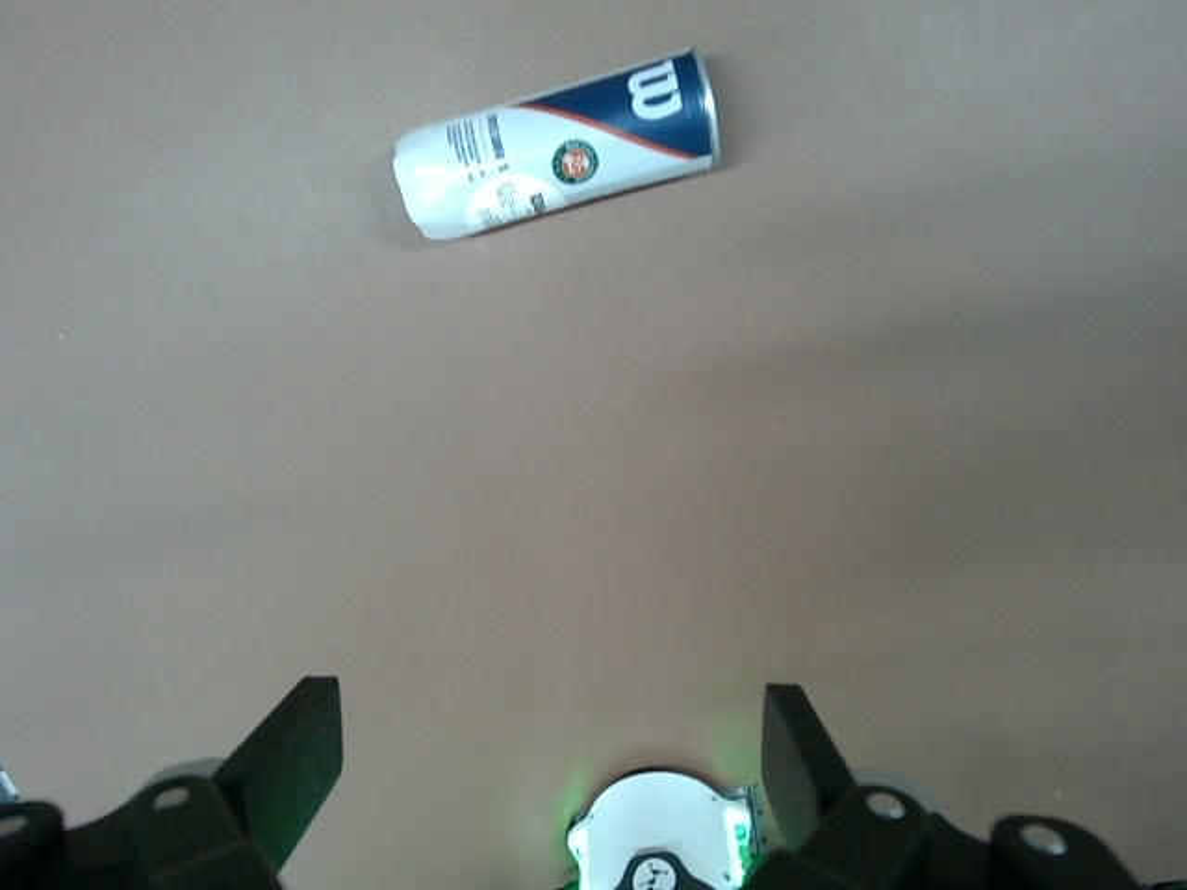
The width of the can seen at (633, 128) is 7.0 cm.
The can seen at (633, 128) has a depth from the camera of 45.4 cm.
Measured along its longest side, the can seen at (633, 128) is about 20.9 cm.
